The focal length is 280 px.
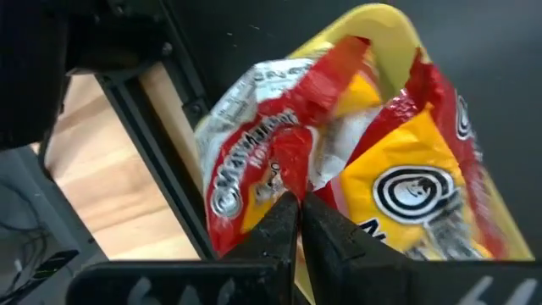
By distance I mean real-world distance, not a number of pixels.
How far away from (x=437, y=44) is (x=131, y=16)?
19.4 cm

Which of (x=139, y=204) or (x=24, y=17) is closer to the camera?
(x=24, y=17)

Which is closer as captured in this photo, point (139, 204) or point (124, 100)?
point (124, 100)

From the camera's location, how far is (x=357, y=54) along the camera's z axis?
0.122 metres

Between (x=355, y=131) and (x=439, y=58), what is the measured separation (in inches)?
4.99

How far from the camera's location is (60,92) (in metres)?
0.112

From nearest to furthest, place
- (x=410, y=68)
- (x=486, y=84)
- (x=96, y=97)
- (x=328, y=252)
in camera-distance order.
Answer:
(x=328, y=252) → (x=410, y=68) → (x=486, y=84) → (x=96, y=97)

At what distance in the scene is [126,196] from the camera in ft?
0.807

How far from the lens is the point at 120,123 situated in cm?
22.3

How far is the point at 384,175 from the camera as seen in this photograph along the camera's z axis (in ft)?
0.365

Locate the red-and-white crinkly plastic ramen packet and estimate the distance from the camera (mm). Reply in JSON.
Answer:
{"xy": [279, 140], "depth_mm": 107}

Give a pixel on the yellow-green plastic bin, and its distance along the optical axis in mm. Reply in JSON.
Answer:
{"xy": [385, 26], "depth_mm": 124}

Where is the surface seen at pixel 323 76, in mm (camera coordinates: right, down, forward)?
(20, -31, 107)

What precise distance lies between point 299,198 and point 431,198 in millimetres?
56

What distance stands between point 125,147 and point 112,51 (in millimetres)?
95

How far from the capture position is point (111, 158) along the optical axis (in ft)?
0.767

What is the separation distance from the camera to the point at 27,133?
0.101m

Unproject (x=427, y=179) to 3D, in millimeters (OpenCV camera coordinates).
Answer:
(62, 10, 110)

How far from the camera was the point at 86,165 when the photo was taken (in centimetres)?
23.8
